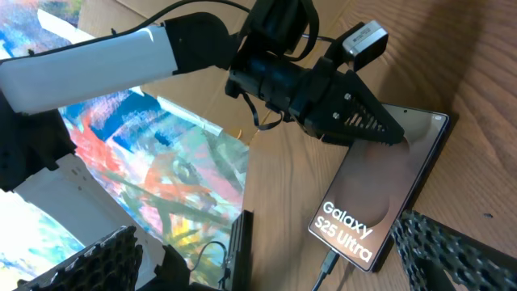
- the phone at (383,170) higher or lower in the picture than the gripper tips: higher
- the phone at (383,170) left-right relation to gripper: right
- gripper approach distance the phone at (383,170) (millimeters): 168
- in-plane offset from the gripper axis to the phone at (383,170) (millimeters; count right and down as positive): 133, 69
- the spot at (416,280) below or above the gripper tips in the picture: below
